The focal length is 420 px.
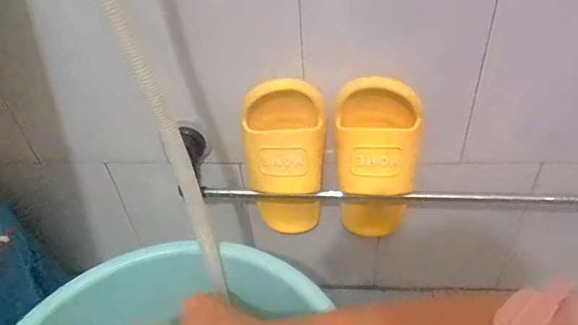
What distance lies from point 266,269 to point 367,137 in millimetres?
187

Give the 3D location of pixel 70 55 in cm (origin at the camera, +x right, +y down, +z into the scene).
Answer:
(-27.1, -13.3, 52.2)

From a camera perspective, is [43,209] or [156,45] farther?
[43,209]

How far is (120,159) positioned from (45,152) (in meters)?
0.109

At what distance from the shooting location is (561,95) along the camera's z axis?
515mm

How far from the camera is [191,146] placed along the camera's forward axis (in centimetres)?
56.9

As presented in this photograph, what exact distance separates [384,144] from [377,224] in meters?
0.175

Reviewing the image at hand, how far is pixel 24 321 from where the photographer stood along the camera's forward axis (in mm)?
393

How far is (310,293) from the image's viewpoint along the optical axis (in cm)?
39.6

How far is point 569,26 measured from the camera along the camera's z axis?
46.1 centimetres

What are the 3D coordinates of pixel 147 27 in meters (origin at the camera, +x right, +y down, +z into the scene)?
(-0.162, -0.154, 0.480)

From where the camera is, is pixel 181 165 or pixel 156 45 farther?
pixel 156 45

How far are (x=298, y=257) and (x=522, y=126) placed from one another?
0.390 meters

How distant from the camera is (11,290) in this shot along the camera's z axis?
574mm

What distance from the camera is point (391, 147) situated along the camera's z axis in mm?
485

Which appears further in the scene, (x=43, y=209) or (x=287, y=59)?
(x=43, y=209)

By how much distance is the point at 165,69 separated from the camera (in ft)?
1.672

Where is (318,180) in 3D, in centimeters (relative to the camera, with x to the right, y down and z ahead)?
(3.8, 2.3, 53.9)

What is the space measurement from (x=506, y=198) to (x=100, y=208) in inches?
23.16

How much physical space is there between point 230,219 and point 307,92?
0.266m

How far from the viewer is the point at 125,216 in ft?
2.234

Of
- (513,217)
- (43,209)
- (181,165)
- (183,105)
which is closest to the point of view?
(181,165)

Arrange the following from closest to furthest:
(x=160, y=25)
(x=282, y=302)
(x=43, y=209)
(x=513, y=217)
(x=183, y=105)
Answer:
(x=282, y=302)
(x=160, y=25)
(x=183, y=105)
(x=513, y=217)
(x=43, y=209)
